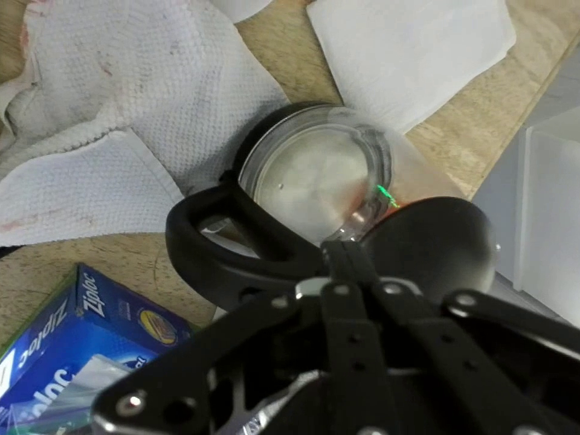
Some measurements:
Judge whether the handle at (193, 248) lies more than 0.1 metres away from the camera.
yes

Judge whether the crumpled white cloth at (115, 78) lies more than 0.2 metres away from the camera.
yes

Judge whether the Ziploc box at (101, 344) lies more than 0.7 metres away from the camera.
no

